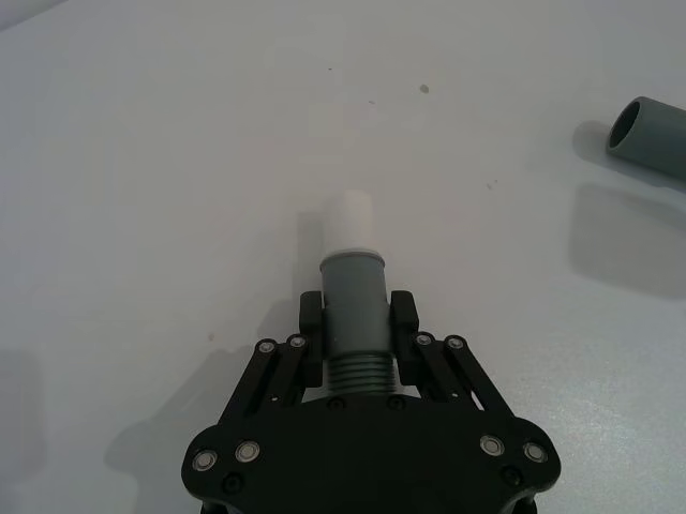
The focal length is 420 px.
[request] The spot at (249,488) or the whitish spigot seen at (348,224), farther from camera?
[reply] The whitish spigot seen at (348,224)
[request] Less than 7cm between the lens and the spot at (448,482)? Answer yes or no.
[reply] No
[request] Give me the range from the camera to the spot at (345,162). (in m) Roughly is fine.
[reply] 0.19m
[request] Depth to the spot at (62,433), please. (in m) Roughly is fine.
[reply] 0.13m
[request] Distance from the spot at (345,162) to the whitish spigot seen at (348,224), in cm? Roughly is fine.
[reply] 3cm
